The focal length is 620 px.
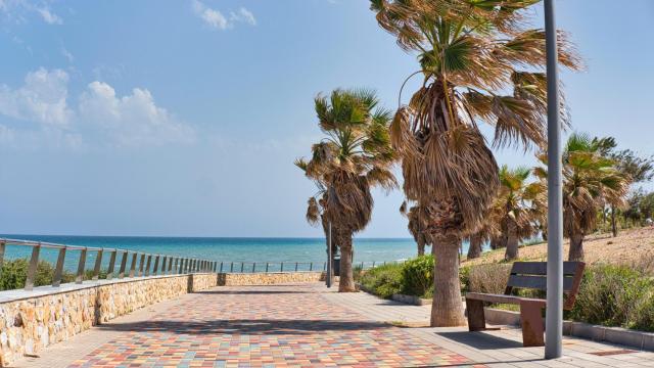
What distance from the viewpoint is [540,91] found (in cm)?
1123

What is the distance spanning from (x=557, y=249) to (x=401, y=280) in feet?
42.6

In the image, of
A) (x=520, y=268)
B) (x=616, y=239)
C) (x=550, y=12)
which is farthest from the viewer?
(x=616, y=239)

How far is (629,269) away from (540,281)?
3945 mm

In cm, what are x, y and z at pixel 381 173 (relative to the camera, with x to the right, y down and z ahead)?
(220, -43, 2505)

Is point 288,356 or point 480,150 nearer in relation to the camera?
point 288,356

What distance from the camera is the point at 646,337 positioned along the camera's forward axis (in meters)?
8.20

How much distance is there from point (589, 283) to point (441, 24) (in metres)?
5.34

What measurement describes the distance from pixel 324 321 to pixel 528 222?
24.8 meters

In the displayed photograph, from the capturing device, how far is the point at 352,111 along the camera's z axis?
24234 mm

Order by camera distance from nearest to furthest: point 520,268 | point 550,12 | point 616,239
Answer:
point 550,12, point 520,268, point 616,239

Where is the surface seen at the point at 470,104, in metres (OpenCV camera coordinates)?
(2.85, -1.57, 12.35)

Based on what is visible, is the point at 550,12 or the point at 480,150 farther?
the point at 480,150

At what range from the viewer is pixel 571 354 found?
799cm

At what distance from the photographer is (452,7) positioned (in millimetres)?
10523

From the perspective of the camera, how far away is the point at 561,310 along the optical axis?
7.76m

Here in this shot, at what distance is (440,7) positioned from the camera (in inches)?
412

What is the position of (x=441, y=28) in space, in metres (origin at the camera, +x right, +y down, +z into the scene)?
(2.17, -2.93, 11.71)

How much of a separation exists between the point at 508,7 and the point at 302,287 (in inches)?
888

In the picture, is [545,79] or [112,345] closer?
[112,345]

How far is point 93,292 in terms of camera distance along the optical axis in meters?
11.6

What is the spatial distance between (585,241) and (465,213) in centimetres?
3254

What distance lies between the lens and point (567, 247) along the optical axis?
35875 mm
